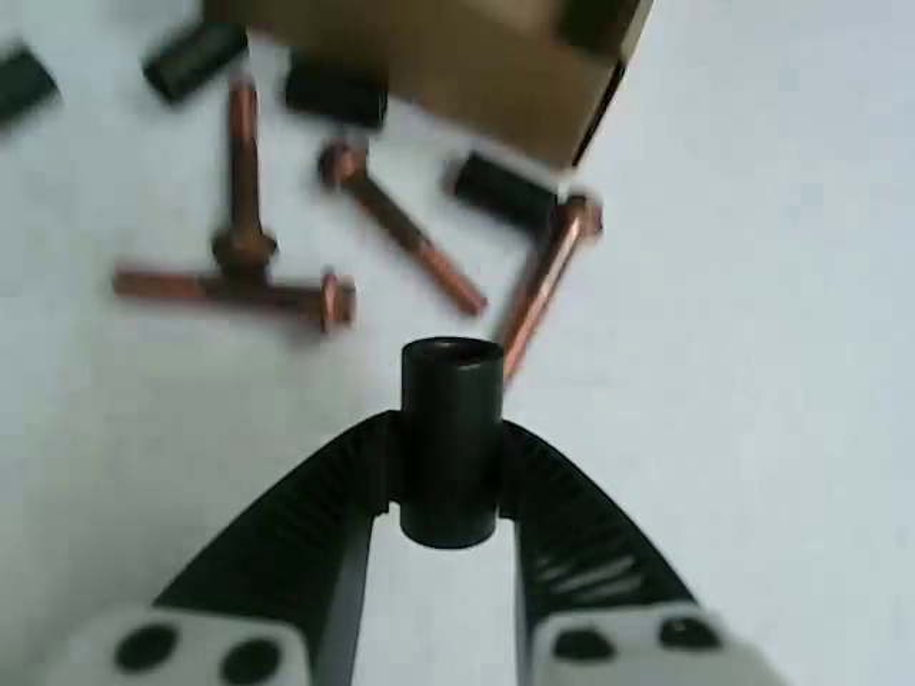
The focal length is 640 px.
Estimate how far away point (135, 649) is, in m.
0.073
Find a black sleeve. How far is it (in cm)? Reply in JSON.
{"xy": [451, 430], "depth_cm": 12.4}
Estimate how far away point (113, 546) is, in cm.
17.8
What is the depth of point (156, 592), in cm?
17.6
